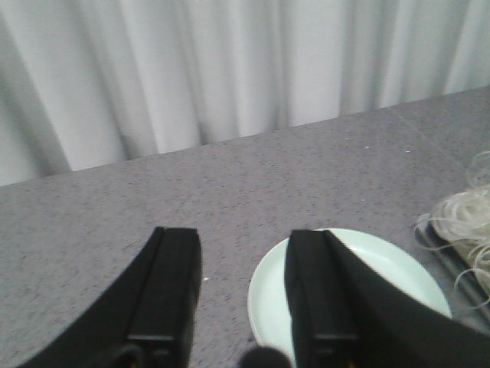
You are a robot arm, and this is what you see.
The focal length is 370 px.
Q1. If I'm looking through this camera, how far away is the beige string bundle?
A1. 37.1 cm.

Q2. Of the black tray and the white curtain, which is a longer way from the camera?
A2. The white curtain.

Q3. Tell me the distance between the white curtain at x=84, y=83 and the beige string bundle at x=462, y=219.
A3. 49.5 cm.

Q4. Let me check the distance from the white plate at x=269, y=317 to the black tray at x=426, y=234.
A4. 19.1 cm.

